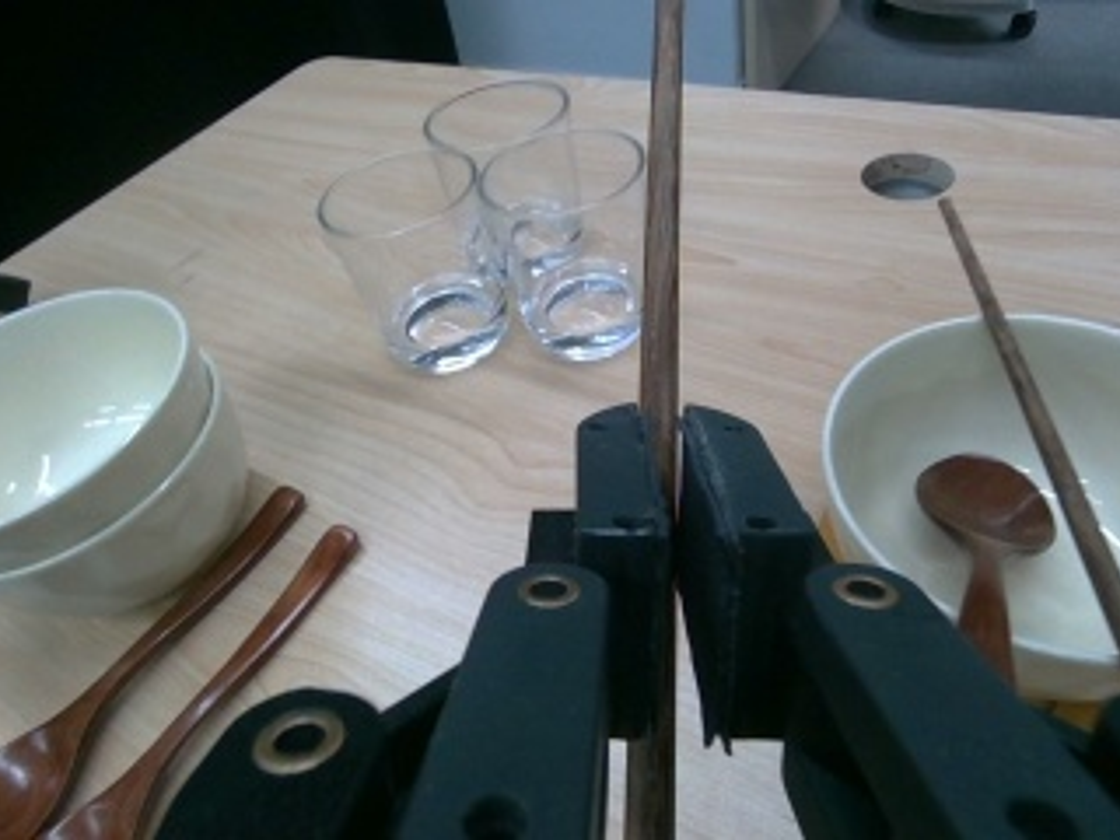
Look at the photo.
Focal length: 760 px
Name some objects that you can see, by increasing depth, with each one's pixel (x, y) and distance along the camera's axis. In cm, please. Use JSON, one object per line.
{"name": "brown wooden spoon", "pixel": [988, 505], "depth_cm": 24.8}
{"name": "clear drinking glass", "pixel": [565, 211], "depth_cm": 37.4}
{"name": "clear drinking glass", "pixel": [404, 225], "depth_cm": 38.2}
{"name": "clear drinking glass", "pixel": [484, 120], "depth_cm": 39.2}

